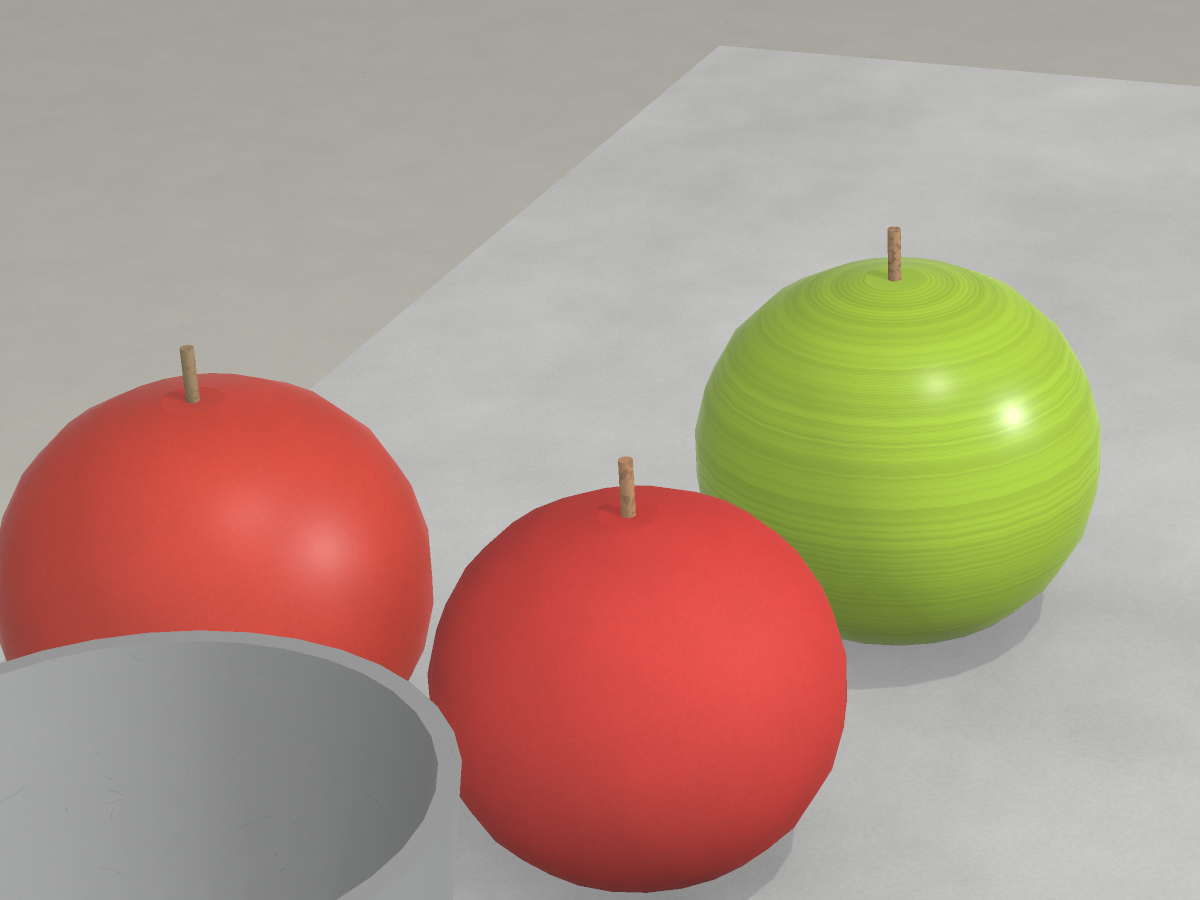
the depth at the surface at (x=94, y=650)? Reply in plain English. That's 423 mm.
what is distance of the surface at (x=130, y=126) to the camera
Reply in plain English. About 3580 mm.
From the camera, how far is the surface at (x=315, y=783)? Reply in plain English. Looks like 424 mm.
